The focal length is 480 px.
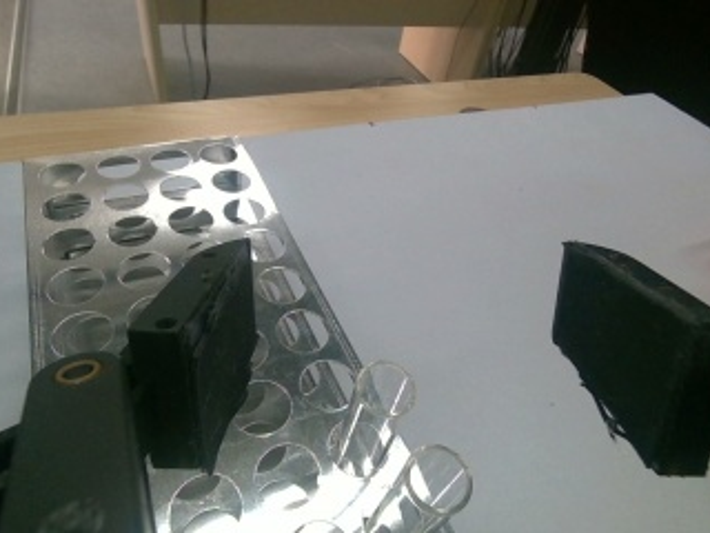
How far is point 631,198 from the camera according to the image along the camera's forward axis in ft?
1.358

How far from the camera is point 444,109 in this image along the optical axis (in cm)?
52.0

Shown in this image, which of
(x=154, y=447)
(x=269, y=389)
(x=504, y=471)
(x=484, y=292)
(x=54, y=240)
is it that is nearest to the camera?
(x=154, y=447)

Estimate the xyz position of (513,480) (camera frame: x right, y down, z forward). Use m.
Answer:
(0.074, 0.100, 0.224)

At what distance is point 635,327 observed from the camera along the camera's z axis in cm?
8.0

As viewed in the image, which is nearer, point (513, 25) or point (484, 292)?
point (484, 292)

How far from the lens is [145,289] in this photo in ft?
0.586

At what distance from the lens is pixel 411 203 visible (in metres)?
0.362

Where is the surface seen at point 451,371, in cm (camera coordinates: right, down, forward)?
(5.2, 5.7, 26.1)

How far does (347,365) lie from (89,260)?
0.352 feet

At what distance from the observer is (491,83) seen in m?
0.588

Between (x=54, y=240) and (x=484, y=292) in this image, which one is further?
(x=484, y=292)

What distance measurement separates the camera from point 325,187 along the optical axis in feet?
1.179

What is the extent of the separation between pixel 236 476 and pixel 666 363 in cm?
11.3

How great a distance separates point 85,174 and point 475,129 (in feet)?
1.145

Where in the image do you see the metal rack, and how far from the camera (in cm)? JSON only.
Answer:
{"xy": [163, 234], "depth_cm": 20.0}

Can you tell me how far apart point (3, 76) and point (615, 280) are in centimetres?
214.2

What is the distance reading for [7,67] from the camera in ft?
5.646
